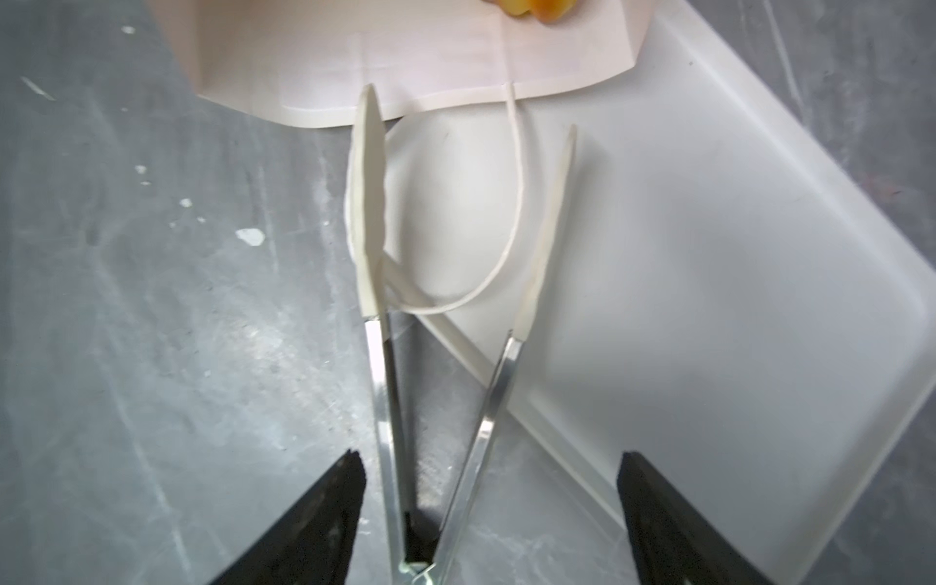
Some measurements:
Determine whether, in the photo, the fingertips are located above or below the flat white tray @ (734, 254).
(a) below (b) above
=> (a)
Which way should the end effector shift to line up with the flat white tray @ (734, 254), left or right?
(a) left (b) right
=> (b)
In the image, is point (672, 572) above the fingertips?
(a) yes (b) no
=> (b)
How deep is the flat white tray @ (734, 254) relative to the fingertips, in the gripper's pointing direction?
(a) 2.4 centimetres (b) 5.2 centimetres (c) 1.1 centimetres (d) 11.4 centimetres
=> (d)
